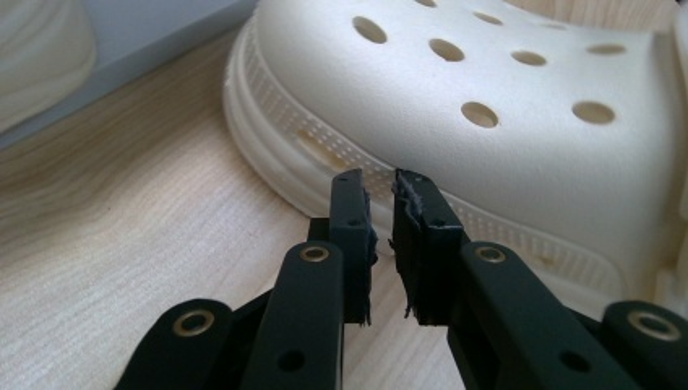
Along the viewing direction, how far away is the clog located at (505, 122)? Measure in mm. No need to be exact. 95
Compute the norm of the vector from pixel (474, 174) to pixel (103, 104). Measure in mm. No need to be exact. 132
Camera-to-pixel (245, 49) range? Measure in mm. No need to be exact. 120
